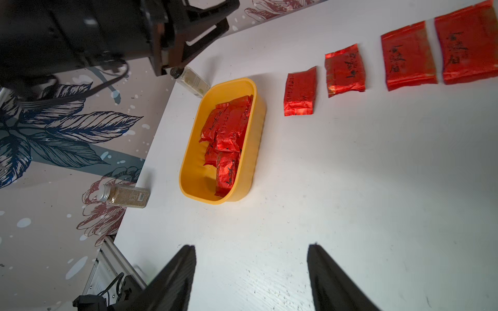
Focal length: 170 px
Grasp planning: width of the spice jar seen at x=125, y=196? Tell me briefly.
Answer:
53 mm, roughly.
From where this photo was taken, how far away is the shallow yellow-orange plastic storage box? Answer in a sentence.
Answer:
It's roughly 386 mm from the lens.
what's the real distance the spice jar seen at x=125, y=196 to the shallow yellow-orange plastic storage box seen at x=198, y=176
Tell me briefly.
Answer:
About 255 mm apart.
